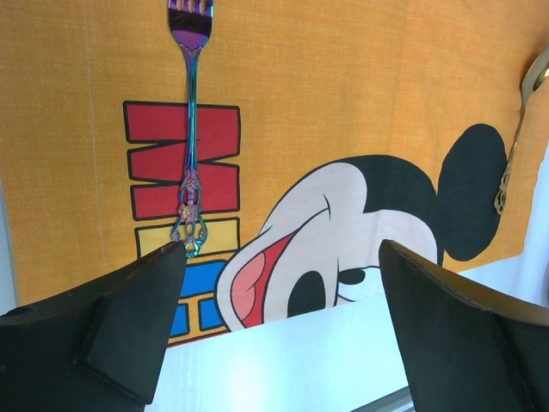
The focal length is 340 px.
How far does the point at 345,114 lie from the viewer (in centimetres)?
27.1

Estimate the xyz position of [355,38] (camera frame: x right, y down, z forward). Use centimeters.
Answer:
(6.3, -12.9, 25.6)

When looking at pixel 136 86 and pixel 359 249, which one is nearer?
pixel 136 86

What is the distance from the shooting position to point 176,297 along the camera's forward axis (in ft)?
0.455

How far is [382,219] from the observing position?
0.321 m

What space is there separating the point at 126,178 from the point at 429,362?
18.9 centimetres

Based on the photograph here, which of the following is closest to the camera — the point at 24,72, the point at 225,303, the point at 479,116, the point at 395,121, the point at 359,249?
the point at 24,72

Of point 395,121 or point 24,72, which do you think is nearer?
point 24,72

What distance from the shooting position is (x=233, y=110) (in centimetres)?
23.0

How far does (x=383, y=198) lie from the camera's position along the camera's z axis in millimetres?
314

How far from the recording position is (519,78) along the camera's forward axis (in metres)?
0.365

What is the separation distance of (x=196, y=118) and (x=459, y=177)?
292 millimetres

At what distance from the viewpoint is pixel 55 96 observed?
0.184 meters

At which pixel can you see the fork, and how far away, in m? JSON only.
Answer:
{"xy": [190, 128], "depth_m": 0.219}

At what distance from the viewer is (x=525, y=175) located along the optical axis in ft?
1.389

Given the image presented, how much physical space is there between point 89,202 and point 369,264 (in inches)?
9.75

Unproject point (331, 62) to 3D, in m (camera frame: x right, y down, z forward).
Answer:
(0.043, -0.109, 0.253)

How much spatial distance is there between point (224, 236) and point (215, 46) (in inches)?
5.11
